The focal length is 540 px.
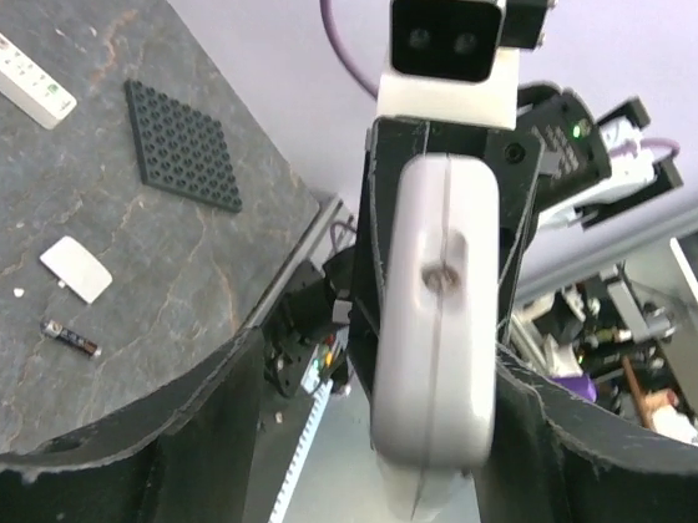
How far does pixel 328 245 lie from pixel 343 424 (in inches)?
10.60

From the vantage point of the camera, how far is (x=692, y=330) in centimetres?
93.9

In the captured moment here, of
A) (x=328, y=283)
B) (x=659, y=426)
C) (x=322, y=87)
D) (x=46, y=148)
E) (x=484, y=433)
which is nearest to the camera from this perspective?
(x=484, y=433)

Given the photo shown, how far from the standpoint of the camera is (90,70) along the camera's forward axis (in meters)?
0.536

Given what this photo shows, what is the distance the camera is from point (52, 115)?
451 mm

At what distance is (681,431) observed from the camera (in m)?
3.150

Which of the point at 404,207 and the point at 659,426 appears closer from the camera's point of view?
the point at 404,207

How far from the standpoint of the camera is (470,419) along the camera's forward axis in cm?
7.5

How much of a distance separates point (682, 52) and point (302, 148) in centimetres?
53.8

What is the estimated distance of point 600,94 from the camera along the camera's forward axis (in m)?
0.719

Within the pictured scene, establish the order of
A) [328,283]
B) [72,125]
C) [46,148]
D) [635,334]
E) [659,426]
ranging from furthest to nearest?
[659,426]
[635,334]
[328,283]
[72,125]
[46,148]

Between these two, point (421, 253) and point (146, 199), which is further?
point (146, 199)

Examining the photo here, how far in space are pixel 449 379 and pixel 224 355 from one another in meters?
0.061

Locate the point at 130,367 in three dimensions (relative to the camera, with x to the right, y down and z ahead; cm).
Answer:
(-17.0, 8.3, 42.3)

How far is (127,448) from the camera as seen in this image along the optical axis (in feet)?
0.232

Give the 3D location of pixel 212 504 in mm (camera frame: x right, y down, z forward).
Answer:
(-25, 44, 97)

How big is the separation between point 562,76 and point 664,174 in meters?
0.312

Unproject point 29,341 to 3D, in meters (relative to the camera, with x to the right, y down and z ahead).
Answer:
(-0.216, 0.055, 0.368)

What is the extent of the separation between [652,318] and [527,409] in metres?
1.012

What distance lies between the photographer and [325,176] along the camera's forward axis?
0.858 metres

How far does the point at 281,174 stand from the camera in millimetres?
759

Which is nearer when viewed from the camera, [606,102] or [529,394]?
[529,394]
